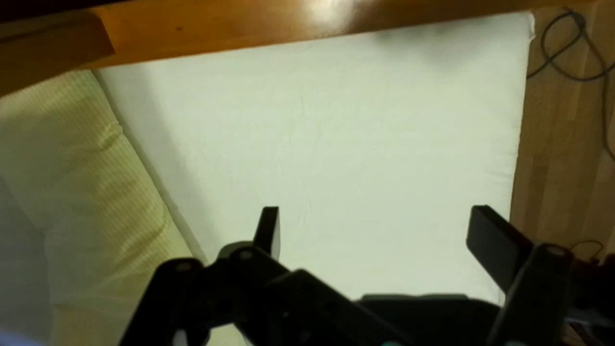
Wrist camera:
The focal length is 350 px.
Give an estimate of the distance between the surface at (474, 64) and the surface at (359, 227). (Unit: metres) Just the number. 0.327
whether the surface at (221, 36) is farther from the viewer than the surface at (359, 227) No
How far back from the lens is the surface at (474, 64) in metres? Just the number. 0.475
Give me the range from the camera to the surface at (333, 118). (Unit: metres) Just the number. 0.540
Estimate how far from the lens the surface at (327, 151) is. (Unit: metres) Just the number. 0.573
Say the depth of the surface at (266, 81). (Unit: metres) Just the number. 0.526
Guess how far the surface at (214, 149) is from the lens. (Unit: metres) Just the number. 0.609
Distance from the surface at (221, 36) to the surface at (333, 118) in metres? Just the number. 0.209
